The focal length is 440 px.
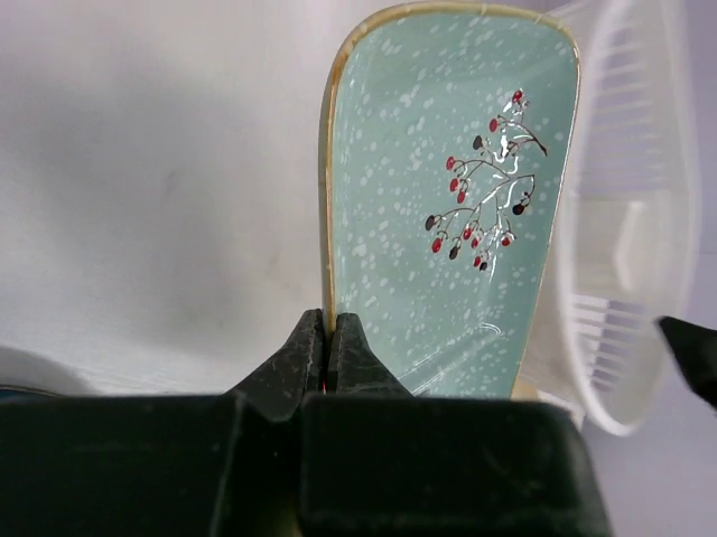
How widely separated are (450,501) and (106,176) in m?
0.263

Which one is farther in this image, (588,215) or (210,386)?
(588,215)

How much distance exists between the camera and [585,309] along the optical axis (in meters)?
0.587

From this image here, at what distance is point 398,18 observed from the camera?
12.8 centimetres

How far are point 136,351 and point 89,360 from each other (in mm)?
25

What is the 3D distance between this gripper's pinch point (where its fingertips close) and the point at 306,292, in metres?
0.197

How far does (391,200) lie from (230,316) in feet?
0.576

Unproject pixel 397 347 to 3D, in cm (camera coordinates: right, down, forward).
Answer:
(2.0, 3.2, 19.1)

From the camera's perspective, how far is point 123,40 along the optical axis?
9.48 inches

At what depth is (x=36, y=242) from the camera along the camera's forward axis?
0.221m

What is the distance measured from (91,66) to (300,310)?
203 mm

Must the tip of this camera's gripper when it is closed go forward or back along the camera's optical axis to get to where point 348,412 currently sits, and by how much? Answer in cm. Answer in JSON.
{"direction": "back", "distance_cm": 11.5}

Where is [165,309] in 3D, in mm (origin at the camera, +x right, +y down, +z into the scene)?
(-113, 22, 269)

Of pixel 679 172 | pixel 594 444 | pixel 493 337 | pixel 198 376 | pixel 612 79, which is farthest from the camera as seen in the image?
pixel 594 444

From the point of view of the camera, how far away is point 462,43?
0.486 ft

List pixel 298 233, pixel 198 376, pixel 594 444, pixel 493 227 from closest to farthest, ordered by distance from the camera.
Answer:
pixel 493 227
pixel 198 376
pixel 298 233
pixel 594 444

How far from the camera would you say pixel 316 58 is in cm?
33.2

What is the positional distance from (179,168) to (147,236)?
0.046 meters

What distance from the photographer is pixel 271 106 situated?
309 mm

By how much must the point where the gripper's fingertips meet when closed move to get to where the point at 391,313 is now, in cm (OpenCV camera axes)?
(2.3, 0.0, 3.3)

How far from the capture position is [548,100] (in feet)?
0.601

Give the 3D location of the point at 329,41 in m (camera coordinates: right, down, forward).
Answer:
(-0.016, -0.179, 0.339)

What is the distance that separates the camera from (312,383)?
0.288 feet

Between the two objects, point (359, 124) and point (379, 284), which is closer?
point (359, 124)

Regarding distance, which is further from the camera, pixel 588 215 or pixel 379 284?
pixel 588 215

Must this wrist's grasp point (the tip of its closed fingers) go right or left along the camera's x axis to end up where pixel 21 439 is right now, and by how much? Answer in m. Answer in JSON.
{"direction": "left", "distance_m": 0.019}

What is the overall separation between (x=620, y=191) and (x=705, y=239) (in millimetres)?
370
